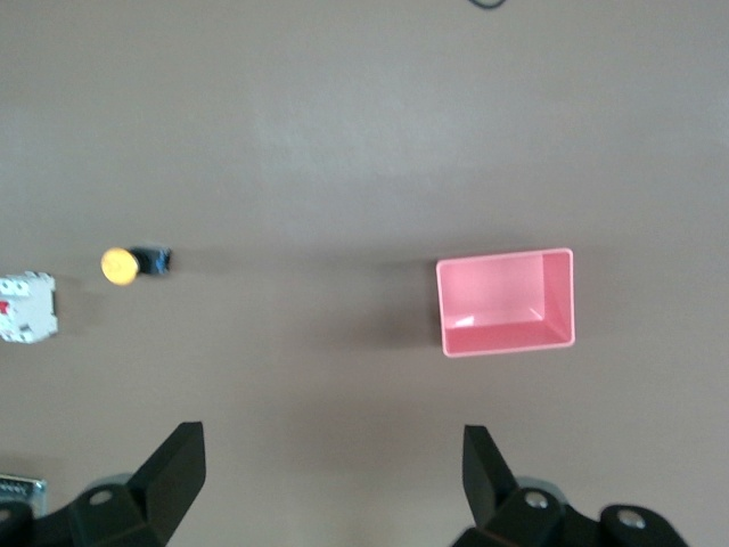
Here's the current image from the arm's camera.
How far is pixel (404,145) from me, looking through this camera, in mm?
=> around 515 mm
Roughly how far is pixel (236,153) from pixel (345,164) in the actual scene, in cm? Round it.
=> around 13 cm
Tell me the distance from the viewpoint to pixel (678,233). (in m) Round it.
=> around 0.52 m
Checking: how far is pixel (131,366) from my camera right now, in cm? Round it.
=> around 58 cm
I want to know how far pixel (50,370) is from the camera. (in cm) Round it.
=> around 59 cm
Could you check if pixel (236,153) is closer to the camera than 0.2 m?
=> no
